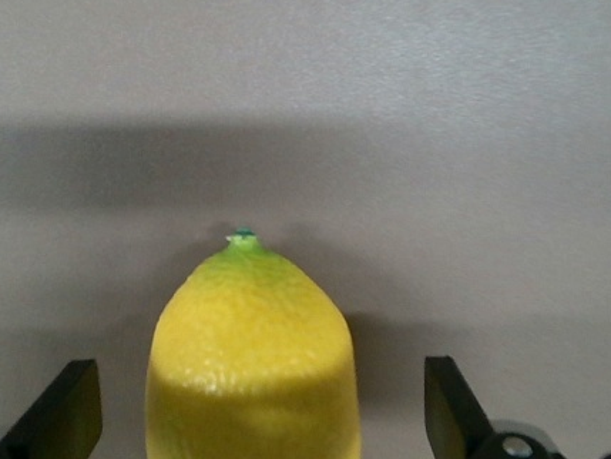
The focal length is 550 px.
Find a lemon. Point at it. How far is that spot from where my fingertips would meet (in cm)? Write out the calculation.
Where the fingertips would meet: pixel (263, 365), depth ≈ 16.4 cm
Lemon: pixel (249, 394), depth ≈ 12.7 cm
Forward = object depth - fingertip depth = 12.7 - 16.4 = -3.7 cm
Right of the fingertips ≈ -0.1 cm
Down from the fingertips ≈ -0.7 cm
Total distance = √(forward² + right² + down²) = √((-3.7)² + (-0.1)² + (-0.7)²) = 3.8 cm
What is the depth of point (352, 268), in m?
0.178
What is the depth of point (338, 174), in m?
0.174
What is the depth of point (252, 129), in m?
0.173
